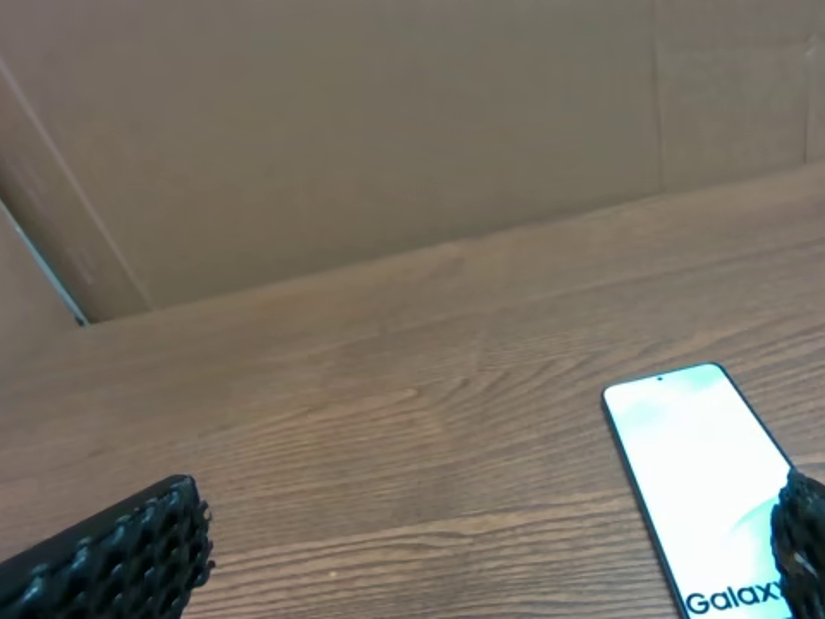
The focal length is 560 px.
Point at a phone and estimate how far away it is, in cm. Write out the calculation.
Location: (707, 463)
Edges: (646, 520), (789, 470)
Size in the image = sqrt((789 - 646)^2 + (520 - 470)^2) = 151 px
Actual size: about 7.3 cm
Depth = focal length * actual size / size in the image = 560 * 7.3 / 151 = 27.1 cm
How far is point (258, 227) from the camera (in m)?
0.665
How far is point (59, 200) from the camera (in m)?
0.669
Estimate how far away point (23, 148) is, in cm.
63.5
